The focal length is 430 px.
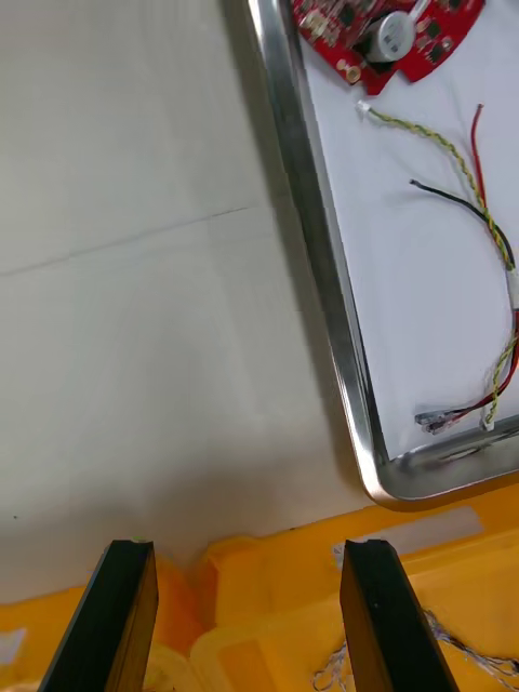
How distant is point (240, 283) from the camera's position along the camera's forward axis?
221mm

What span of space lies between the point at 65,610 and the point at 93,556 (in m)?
0.041

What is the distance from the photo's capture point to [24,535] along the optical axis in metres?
0.267

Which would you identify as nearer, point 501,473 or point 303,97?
point 303,97

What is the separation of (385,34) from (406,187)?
69mm

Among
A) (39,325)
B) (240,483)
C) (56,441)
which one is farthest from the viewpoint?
(240,483)

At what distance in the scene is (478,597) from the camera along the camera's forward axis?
0.339 meters

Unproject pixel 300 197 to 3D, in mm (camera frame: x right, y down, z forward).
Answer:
(23, -67, 193)

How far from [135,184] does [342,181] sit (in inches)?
3.89

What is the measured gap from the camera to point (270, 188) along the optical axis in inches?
8.09

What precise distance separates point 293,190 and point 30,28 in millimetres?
125

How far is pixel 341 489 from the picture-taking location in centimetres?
28.2

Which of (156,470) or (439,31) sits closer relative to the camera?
(439,31)

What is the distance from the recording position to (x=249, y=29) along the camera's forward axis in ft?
0.580

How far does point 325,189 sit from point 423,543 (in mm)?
207

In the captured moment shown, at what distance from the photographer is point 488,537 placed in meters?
0.234

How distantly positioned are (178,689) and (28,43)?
13.01 inches

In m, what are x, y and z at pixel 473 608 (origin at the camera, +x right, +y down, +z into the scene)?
(0.181, 0.214, 0.344)

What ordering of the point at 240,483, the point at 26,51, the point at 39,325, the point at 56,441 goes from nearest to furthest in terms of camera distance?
the point at 26,51 < the point at 39,325 < the point at 56,441 < the point at 240,483

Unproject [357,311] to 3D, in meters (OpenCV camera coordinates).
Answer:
(0.059, -0.018, 0.234)

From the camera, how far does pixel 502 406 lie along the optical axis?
0.268 meters

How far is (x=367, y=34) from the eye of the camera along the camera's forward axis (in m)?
0.172

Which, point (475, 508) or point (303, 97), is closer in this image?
point (303, 97)
